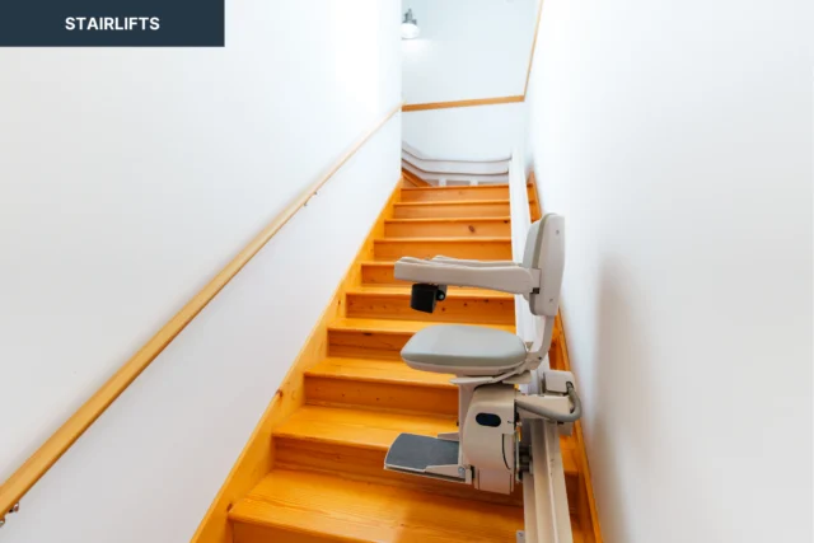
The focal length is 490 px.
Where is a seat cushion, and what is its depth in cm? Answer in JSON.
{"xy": [463, 350], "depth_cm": 143.5}
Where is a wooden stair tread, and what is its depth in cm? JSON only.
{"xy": [397, 326], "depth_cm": 240.4}
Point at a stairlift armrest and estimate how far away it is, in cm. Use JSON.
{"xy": [468, 274], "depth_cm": 141.2}
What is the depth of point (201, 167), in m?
1.508
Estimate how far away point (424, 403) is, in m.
1.995
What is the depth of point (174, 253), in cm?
140.5
